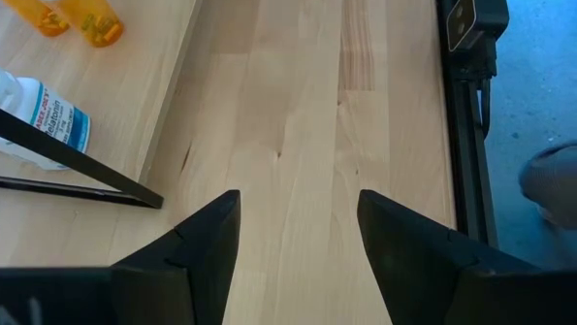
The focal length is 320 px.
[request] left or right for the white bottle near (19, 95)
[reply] Left
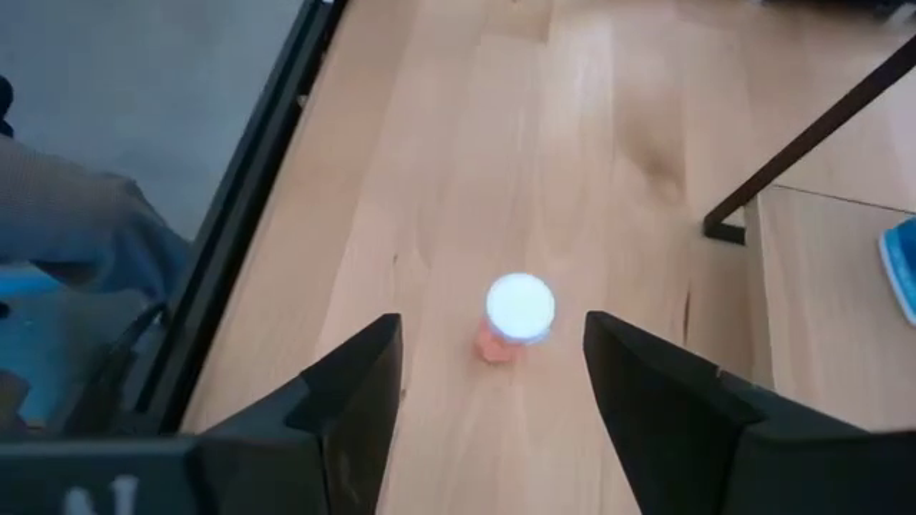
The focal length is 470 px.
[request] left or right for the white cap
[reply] Right
